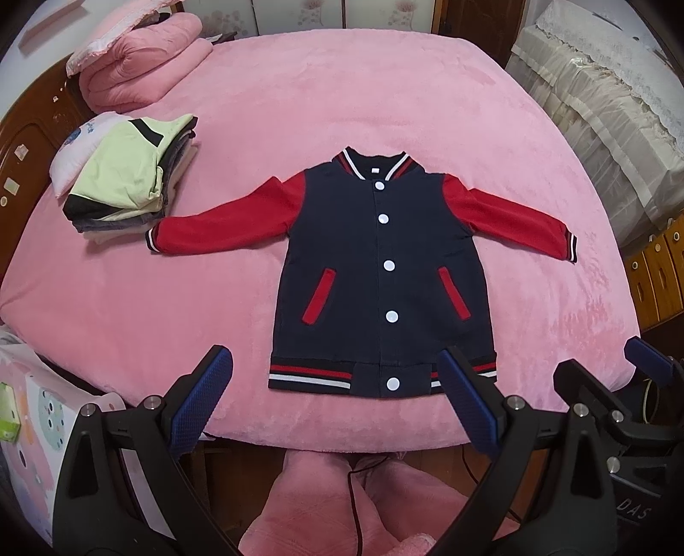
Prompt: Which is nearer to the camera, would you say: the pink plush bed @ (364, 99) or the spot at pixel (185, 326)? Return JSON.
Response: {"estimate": "spot at pixel (185, 326)"}

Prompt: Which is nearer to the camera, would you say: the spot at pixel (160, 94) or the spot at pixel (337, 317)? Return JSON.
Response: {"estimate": "spot at pixel (337, 317)"}

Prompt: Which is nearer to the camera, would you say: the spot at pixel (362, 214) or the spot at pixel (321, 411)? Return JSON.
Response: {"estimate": "spot at pixel (321, 411)"}

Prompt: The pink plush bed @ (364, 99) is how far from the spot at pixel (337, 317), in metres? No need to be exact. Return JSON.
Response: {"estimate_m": 0.73}

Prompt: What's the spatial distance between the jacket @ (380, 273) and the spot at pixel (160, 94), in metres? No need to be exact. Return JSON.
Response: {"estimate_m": 1.45}

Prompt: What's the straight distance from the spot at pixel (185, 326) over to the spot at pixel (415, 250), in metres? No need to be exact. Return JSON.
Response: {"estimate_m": 0.46}

